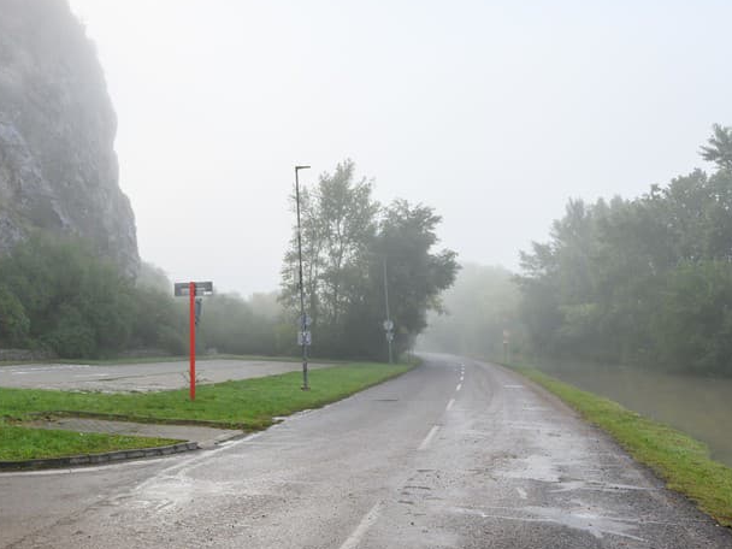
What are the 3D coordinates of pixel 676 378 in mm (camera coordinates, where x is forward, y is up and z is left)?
(52566, -5469, -16308)

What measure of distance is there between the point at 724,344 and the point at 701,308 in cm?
220

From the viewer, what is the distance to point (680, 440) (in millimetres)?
20711

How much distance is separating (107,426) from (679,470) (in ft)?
31.5

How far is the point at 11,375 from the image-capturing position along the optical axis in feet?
90.3

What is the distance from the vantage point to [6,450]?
435 inches

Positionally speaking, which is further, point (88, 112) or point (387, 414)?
point (88, 112)

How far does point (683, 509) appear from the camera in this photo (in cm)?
1145

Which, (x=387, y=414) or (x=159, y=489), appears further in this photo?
(x=387, y=414)

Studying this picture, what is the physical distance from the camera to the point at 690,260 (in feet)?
201

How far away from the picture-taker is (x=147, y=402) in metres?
18.6

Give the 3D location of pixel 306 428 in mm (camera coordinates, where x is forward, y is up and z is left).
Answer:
(17725, -3284, 1527)

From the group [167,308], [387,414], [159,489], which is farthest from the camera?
[167,308]

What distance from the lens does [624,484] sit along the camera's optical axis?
13.0 meters

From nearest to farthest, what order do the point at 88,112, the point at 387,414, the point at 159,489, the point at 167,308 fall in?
1. the point at 159,489
2. the point at 387,414
3. the point at 167,308
4. the point at 88,112

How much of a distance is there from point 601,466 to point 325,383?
17.4m

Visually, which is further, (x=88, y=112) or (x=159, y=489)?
(x=88, y=112)

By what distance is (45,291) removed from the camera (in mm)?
46953

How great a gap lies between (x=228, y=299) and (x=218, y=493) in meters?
62.5

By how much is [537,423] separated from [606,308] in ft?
160

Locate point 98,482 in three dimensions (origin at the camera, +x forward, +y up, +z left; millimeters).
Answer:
(10064, -2762, 3586)

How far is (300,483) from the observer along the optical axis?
36.4 feet

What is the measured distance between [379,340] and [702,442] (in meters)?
45.2
